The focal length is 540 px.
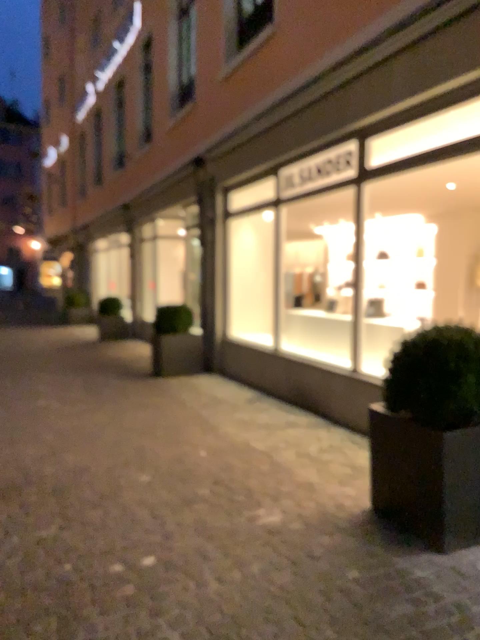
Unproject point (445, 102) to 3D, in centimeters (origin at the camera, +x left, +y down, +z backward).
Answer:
(-137, -140, -362)

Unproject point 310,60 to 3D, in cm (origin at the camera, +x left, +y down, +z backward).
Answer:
(-63, -226, -487)

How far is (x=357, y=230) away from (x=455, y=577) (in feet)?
9.70

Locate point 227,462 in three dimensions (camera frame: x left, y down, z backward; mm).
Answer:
(82, 1072, -3904)

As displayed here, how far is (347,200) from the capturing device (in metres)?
4.78

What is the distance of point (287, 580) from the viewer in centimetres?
235

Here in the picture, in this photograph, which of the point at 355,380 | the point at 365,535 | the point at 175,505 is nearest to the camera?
the point at 365,535

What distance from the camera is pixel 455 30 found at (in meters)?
3.41

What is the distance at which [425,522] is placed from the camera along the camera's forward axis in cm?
269

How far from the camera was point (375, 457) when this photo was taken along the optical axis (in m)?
2.83

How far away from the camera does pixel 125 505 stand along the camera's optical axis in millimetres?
3236

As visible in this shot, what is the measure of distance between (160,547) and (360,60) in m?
3.65

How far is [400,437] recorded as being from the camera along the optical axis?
2.78 m

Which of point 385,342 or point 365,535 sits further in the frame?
point 385,342

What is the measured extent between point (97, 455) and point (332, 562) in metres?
2.27

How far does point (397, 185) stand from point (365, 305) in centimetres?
104

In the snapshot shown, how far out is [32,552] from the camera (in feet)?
8.90

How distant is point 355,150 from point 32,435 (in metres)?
3.72

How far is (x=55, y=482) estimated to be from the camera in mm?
3658

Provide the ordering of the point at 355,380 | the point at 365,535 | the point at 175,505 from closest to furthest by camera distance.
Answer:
the point at 365,535, the point at 175,505, the point at 355,380

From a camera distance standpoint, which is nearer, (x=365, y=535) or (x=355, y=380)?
(x=365, y=535)

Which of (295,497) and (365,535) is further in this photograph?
(295,497)

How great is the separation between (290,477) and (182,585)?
1.35 m
